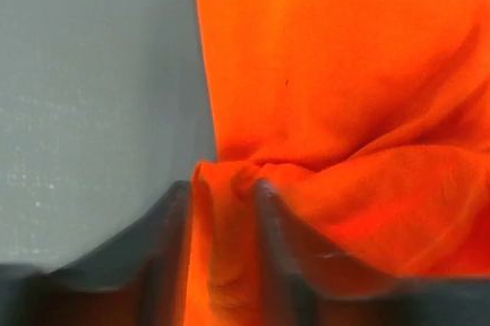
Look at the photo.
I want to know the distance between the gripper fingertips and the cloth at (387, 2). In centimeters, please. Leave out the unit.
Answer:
8.6
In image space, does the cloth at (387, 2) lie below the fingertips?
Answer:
no
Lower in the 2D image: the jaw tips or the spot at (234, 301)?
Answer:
the spot at (234, 301)
